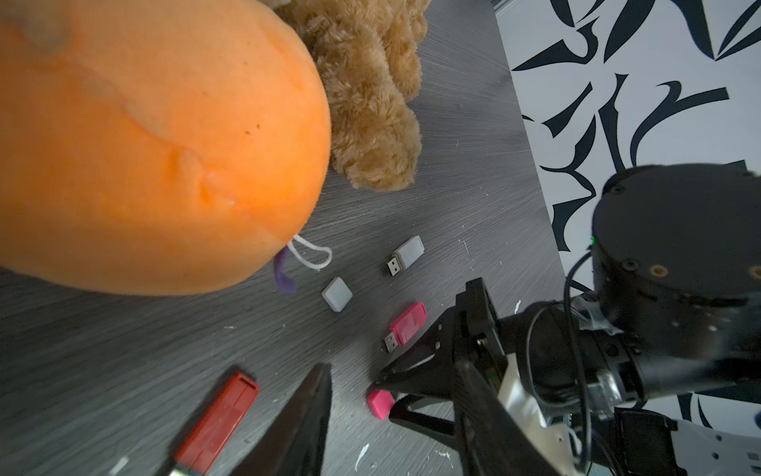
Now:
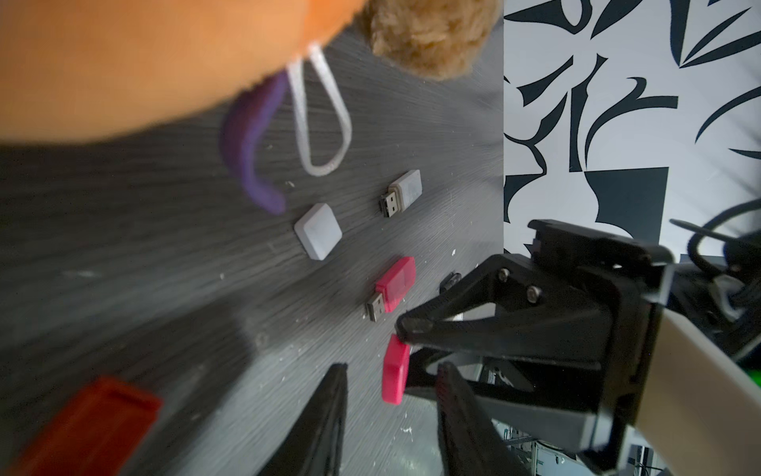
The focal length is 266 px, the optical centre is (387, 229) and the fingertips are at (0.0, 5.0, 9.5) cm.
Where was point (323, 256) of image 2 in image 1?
[340, 309]
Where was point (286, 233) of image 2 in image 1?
[317, 298]
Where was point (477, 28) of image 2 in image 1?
[401, 166]
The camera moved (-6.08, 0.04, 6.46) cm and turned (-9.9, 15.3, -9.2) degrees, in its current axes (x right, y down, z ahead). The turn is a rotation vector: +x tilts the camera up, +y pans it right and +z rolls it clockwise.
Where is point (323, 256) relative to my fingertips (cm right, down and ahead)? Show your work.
In image 1: (340, 309)
Lens distortion: small
Corrected for the turn = (340, 309) rotated by (9.9, -15.3, 9.2) degrees = (255, 251)
Parallax in x = 255 − 323 = -68 px
Pixels from centre = 255 − 387 = -132 px
Depth = (focal length × move right − pixels from centre × move ahead) ÷ parallax = (266 × (-6.08) − (-132) × 6.46) ÷ (-68) = (-1617.28 − (-852.72)) ÷ (-68) = -764.56 ÷ (-68) = 11.2 cm
Right of the camera = (x − centre x) × depth ÷ focal length = (323 − 387) × 11.2 ÷ 266 = -2.7 cm
Down from the camera = (y − centre y) × depth ÷ focal length = (256 − 229) × 11.2 ÷ 266 = 1.1 cm
Offset = (right, down, depth) − fingertips = (-2.7, 1.1, 11.2) − (0.0, 5.0, 9.5) = (-2.7, -3.9, 1.7) cm
If I closed now, would that point be between the fingertips? no
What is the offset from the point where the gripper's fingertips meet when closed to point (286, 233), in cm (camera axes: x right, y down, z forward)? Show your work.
In image 1: (317, 298)
Lens distortion: small
Corrected for the turn = (317, 298) rotated by (9.9, -15.3, 9.2) degrees = (229, 237)
Parallax in x = 229 − 286 = -57 px
Pixels from centre = 229 − 387 = -158 px
Depth = (focal length × move right − pixels from centre × move ahead) ÷ parallax = (266 × (-6.08) − (-158) × 6.46) ÷ (-57) = (-1617.28 − (-1020.68)) ÷ (-57) = -596.6 ÷ (-57) = 10.5 cm
Right of the camera = (x − centre x) × depth ÷ focal length = (286 − 387) × 10.5 ÷ 266 = -4.0 cm
Down from the camera = (y − centre y) × depth ÷ focal length = (233 − 229) × 10.5 ÷ 266 = 0.2 cm
Offset = (right, down, depth) − fingertips = (-4.0, 0.2, 10.5) − (0.0, 5.0, 9.5) = (-4.0, -4.8, 1.0) cm
If I closed now, would that point be between the fingertips? no
